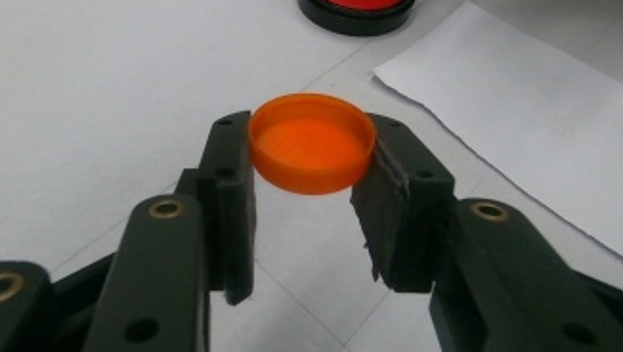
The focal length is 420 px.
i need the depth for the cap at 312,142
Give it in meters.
0.109 meters from the camera.
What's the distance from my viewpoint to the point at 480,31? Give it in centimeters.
It's 25.2 centimeters away.
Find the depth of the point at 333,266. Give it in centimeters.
Close to 15.7 centimeters.
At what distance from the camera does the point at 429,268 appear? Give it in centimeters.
Roughly 9.2 centimeters.
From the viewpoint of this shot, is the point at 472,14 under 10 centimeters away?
no
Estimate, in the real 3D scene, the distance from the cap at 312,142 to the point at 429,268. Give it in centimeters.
It's about 4.2 centimeters.
